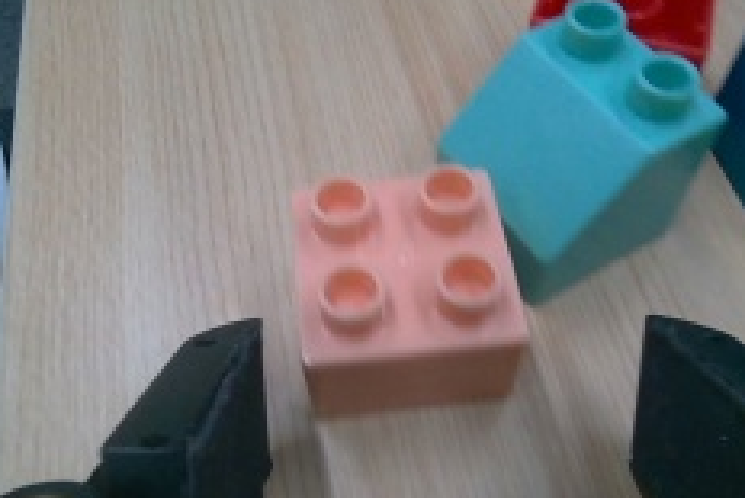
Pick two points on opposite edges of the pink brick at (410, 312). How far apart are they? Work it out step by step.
Real size: about 3.4 cm
Endpoints: (396, 182), (421, 403)
Apparent size = sqrt((421 - 396)^2 + (403 - 182)^2) = 222 px
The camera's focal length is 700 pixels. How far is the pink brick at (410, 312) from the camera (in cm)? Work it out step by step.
Distance = focal length * real size / apparent size = 700 * 3.4 / 222 = 10.7 cm
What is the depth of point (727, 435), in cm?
7.2
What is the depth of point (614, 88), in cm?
10.7
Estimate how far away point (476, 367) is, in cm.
10.1
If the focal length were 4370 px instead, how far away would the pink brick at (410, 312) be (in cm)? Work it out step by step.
Distance = focal length * real size / apparent size = 4370 * 3.4 / 222 = 66.9 cm
